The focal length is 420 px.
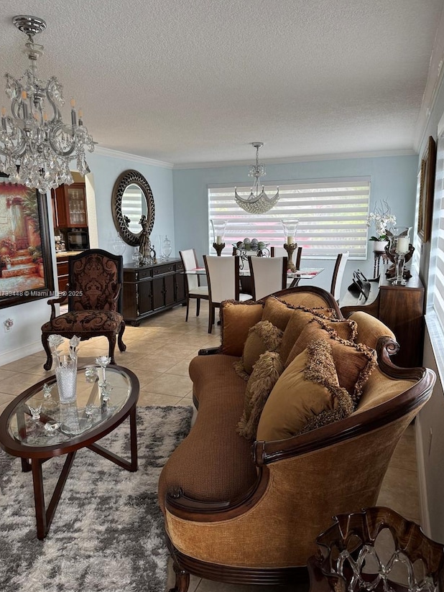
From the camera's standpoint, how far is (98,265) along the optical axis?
4645 mm

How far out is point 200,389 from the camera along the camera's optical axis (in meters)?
2.57

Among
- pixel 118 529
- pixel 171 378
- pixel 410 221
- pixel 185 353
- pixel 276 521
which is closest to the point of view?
pixel 276 521

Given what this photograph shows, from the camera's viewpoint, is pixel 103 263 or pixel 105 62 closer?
pixel 105 62

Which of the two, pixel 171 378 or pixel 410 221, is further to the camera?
pixel 410 221

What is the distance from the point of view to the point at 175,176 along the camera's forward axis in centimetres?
764

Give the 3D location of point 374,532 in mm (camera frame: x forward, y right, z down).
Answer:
(1157, 418, 648)

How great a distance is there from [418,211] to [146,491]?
4.23m

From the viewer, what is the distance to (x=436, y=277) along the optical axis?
9.45 feet

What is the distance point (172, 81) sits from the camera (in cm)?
296

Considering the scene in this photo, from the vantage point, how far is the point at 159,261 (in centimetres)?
665

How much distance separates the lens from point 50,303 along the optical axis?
4406mm

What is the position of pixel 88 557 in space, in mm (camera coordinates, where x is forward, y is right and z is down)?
(1811, -577, 1124)

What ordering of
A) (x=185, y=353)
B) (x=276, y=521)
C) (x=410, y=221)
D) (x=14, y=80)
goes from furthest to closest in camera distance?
(x=410, y=221) > (x=185, y=353) > (x=14, y=80) > (x=276, y=521)

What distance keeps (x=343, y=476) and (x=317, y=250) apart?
234 inches

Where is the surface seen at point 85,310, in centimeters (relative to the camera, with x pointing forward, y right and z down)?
(459, -150, 15)

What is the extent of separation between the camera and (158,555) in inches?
71.5

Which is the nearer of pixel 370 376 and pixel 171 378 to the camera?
pixel 370 376

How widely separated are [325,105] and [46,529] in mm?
3672

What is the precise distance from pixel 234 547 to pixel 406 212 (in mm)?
5995

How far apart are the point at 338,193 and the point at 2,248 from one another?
4.90 meters

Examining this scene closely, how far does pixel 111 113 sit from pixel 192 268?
2890 millimetres

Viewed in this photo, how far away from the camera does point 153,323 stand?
596cm
